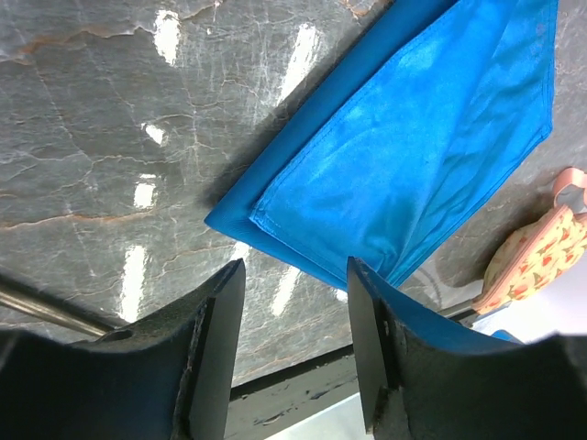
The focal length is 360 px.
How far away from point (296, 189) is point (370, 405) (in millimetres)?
119

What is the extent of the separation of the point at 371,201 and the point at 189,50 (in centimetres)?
15.4

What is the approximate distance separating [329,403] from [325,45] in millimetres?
449

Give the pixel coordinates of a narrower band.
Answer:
(303, 137)

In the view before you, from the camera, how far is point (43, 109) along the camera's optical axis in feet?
0.389

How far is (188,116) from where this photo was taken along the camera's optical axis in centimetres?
14.7

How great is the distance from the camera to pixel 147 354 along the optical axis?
56 mm

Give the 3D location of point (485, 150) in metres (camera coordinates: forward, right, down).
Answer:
(0.294, 0.154, -0.058)

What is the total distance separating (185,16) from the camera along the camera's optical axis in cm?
12.5

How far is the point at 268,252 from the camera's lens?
0.214m

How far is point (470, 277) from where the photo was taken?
502 millimetres

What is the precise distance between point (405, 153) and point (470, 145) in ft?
0.263

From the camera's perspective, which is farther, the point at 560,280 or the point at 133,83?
the point at 560,280

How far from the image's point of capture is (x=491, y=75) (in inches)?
9.26

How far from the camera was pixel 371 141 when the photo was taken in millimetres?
210

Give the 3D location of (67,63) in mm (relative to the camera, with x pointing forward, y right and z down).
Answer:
(115, -75, -51)

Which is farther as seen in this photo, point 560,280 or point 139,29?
point 560,280

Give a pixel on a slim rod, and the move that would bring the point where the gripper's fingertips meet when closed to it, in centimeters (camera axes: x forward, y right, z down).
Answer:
(46, 307), offset (1.1, -11.2, 2.0)

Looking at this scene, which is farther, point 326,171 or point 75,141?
point 326,171
